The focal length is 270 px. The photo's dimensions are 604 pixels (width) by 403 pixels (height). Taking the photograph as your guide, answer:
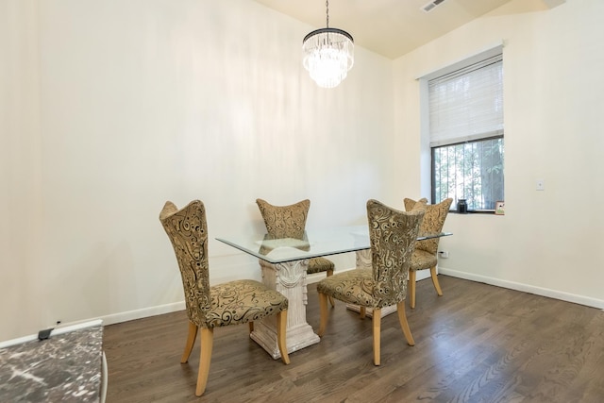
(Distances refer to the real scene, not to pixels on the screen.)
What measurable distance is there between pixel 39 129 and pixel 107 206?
735 millimetres

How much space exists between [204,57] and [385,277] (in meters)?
2.70

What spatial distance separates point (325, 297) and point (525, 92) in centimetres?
318

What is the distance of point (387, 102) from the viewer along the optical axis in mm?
4410

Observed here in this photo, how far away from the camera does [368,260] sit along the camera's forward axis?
250cm

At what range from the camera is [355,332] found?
221 cm

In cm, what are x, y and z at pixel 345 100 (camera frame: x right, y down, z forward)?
(63, -144, 391)

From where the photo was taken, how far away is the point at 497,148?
347 centimetres

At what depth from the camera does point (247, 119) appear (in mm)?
3062

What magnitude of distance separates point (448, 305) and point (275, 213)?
198 centimetres

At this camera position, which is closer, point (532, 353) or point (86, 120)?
point (532, 353)

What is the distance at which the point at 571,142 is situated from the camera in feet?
9.02

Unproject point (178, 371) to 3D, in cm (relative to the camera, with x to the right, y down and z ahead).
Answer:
(-78, 107, 173)

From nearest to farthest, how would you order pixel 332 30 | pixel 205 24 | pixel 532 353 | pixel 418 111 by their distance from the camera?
pixel 532 353 → pixel 332 30 → pixel 205 24 → pixel 418 111

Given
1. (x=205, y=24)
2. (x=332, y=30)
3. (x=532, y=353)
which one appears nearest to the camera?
(x=532, y=353)

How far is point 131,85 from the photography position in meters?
2.47

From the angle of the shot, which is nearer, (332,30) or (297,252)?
(297,252)

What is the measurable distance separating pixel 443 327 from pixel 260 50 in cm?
335

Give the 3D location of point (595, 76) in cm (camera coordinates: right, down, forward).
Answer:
(280, -119, 261)

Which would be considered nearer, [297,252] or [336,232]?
[297,252]

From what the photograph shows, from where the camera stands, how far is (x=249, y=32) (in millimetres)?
3078

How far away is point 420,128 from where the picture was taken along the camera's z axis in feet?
13.5

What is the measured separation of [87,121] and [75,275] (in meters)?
1.28
